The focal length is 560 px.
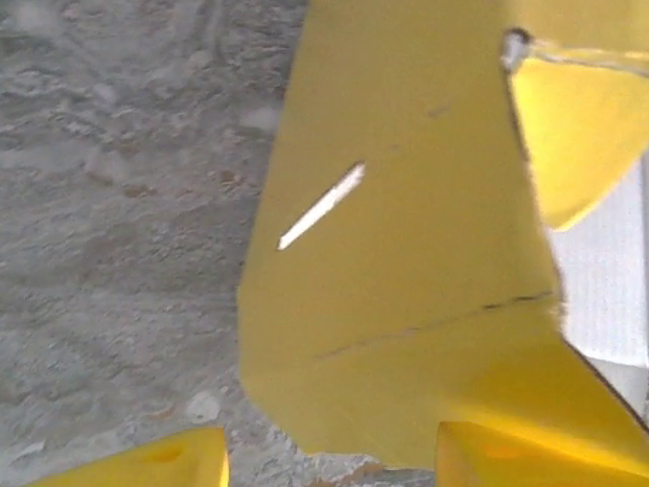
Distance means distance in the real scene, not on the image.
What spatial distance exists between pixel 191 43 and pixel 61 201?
3.38 inches

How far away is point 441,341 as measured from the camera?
0.082 meters

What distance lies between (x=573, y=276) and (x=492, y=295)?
0.551 feet

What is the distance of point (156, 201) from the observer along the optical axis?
206 mm

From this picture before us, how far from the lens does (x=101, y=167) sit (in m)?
0.207

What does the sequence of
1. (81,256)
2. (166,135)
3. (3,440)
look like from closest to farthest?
(3,440)
(81,256)
(166,135)

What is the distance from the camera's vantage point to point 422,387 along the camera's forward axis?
9.6 centimetres

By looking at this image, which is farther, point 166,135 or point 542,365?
point 166,135

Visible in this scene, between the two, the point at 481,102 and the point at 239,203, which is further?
the point at 239,203

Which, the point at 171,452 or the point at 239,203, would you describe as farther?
the point at 239,203

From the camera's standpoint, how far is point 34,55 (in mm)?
219

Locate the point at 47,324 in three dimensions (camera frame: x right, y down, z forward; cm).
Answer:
(-9.3, 2.7, 18.4)

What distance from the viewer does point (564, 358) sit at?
0.068m

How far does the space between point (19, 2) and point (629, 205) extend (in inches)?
10.66

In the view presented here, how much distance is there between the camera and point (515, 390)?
0.079 meters

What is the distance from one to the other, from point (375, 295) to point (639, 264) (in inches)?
6.92

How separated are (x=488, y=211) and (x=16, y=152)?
0.191 m

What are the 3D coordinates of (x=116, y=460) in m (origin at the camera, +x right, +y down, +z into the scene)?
(-0.029, 0.030, 0.077)

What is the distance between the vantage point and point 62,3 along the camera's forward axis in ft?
0.755

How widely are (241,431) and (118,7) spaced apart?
0.180 metres

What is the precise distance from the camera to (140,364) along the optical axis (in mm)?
185

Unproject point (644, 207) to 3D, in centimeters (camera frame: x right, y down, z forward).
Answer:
(13.7, -1.5, 23.8)

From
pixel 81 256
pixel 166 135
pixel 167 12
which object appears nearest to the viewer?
pixel 81 256
